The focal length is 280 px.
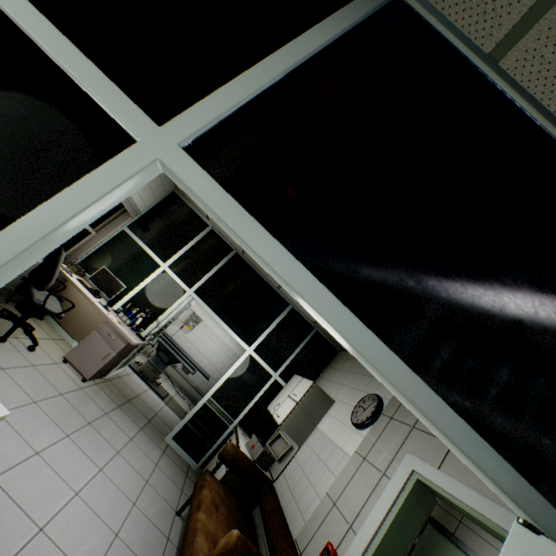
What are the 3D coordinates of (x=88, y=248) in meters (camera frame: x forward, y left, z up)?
(5.08, 3.47, 0.55)

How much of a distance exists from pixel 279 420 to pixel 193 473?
185cm

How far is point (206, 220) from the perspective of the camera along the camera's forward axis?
5738 millimetres

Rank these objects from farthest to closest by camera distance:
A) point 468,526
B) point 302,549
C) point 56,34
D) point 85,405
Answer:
point 468,526, point 85,405, point 302,549, point 56,34

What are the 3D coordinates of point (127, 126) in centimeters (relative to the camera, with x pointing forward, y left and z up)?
(78, 42, 42)

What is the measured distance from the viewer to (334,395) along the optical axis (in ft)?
14.3

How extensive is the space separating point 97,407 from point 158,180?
3860 millimetres

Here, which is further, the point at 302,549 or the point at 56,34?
the point at 302,549

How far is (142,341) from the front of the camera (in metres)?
4.67

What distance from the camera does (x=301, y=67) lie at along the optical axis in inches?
38.6

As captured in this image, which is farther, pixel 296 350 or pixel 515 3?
pixel 296 350

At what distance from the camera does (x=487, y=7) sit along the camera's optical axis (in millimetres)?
1049

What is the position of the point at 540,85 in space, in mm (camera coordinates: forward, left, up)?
(1096, -1036, 758)

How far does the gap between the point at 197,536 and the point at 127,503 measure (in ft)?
3.47

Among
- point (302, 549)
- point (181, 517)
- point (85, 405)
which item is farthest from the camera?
point (85, 405)

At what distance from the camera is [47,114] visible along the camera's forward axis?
0.77 m

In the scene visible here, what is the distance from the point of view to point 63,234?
0.71 m

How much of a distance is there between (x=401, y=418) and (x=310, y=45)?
3.07m

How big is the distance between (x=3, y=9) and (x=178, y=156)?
2.22 ft

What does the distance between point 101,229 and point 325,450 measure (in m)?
5.22

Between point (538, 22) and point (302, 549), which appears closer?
point (538, 22)

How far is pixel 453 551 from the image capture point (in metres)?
4.49

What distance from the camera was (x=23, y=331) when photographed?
3.91 meters
